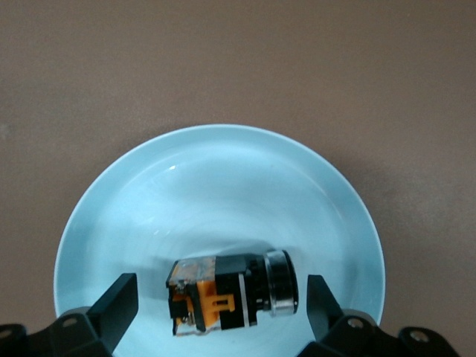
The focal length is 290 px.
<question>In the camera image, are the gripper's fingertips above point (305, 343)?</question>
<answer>Yes.</answer>
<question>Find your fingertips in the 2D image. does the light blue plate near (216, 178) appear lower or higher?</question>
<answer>Higher.</answer>
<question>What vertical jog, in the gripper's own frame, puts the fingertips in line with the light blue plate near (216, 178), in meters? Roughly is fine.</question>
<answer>0.06 m up.</answer>
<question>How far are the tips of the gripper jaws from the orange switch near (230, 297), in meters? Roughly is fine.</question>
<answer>About 0.02 m.</answer>
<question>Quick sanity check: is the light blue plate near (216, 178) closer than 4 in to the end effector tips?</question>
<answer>Yes.</answer>
